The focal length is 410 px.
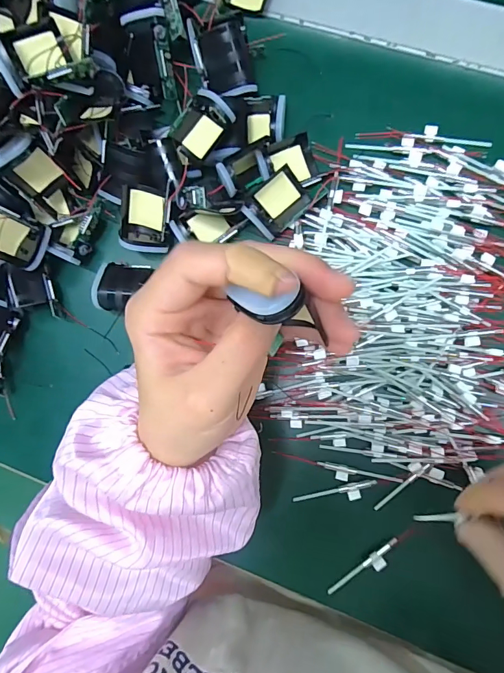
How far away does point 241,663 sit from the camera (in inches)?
9.99

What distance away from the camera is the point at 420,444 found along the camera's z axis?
0.901 ft

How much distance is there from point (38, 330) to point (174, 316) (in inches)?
8.87

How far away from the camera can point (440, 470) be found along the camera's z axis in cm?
27.6

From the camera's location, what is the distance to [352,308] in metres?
0.281

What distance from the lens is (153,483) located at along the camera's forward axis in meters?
0.193

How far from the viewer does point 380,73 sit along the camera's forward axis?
0.984ft

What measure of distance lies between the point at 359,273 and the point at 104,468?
0.199 m

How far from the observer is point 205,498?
19.6 centimetres

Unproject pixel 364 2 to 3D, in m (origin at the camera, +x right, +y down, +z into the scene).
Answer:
(0.084, -0.246, 0.308)

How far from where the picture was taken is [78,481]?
0.675 feet

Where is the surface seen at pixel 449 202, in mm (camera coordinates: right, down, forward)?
(136, -92, 281)

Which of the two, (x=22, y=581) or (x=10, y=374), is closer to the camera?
(x=22, y=581)

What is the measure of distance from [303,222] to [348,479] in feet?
0.616

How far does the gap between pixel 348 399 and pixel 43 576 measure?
21.1 cm

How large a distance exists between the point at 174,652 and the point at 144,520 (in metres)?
0.123

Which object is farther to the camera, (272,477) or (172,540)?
(272,477)

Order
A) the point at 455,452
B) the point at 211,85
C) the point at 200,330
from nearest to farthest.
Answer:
the point at 200,330
the point at 455,452
the point at 211,85

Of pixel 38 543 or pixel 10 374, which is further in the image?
pixel 10 374

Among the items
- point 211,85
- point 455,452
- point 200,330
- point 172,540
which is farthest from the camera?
point 211,85

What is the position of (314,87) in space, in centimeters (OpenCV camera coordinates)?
(4.6, -18.3, 30.6)

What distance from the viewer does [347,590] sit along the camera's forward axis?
0.307m

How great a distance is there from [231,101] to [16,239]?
0.610 feet
